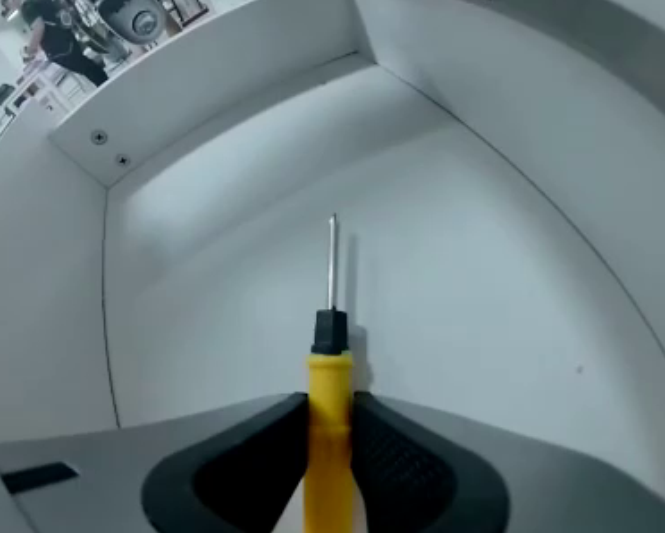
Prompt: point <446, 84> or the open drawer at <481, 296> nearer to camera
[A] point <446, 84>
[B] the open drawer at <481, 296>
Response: [B]

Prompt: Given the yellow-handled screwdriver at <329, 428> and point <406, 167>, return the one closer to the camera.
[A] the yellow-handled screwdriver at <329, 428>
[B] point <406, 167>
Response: [A]

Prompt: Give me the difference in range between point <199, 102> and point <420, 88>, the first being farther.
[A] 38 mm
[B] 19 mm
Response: [A]

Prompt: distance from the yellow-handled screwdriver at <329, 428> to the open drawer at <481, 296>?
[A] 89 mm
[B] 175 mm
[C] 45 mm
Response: [A]

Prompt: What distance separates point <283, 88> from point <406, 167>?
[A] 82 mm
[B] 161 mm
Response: [B]

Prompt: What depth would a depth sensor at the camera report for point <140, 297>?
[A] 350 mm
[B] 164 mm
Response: [B]

